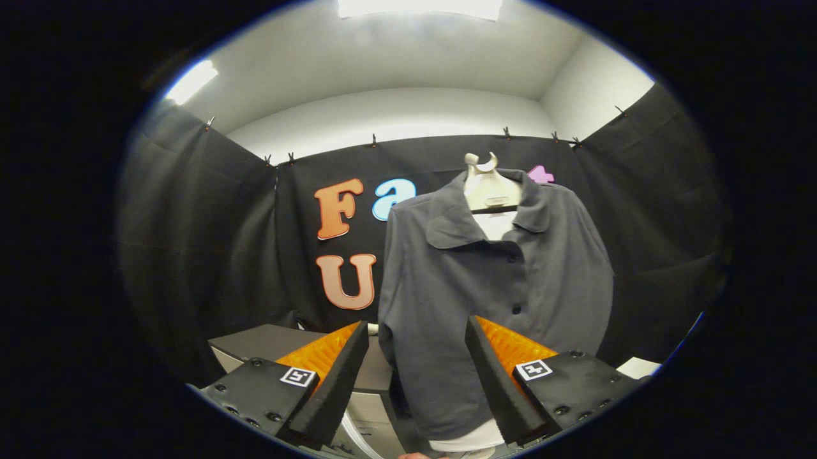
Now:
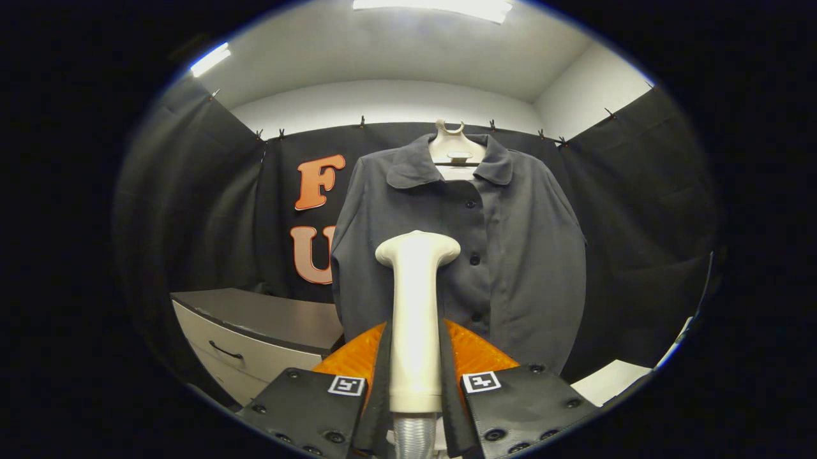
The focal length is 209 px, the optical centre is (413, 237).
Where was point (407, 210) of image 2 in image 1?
[450, 267]
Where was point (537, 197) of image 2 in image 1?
[572, 238]
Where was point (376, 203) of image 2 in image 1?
[418, 263]
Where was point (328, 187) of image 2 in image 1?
[349, 214]
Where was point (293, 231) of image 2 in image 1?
[319, 260]
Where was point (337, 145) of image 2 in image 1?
[352, 167]
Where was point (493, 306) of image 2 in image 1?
hidden
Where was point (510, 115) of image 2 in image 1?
[521, 118]
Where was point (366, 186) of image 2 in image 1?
[405, 244]
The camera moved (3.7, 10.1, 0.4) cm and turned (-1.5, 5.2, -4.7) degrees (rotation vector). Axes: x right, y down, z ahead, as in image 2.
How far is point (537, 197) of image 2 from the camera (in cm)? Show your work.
Match in image 1: (572, 238)
Lens distortion: too large to triangulate
Depth: about 33.9 cm
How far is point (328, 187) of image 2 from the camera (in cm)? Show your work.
Match in image 1: (349, 214)
Lens distortion: too large to triangulate
Depth: about 98.1 cm
